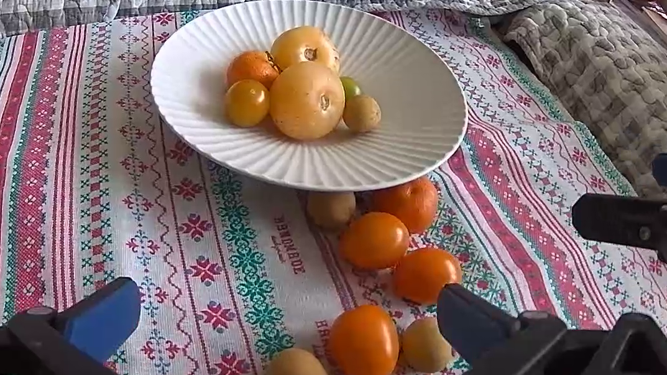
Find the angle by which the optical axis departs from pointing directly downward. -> Approx. 42 degrees.
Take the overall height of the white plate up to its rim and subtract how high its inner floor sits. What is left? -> Approx. 1.4 in.
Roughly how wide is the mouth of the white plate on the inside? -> Approx. 7.9 in.
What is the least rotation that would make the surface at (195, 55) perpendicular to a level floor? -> Approx. 64 degrees.
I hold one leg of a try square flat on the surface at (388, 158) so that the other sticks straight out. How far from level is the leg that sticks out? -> Approx. 61 degrees.
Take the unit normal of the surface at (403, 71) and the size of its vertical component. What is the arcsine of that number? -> Approx. 61 degrees.
